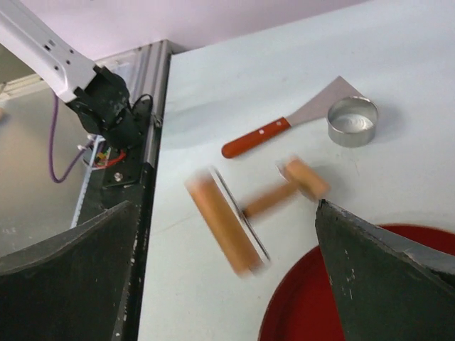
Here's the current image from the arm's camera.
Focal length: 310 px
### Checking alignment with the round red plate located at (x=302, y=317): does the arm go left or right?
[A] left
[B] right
[B] right

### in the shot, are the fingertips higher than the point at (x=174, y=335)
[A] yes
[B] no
[A] yes

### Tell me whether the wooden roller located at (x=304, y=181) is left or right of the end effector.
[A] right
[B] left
[A] right

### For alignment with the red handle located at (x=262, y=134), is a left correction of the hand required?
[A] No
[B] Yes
[A] No

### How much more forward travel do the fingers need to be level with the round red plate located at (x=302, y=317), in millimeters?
7 mm

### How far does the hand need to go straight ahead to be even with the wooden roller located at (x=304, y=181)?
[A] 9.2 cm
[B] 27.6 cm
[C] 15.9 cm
[C] 15.9 cm

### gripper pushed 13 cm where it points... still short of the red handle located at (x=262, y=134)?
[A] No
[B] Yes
[B] Yes

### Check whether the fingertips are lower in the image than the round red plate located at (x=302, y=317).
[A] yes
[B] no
[B] no

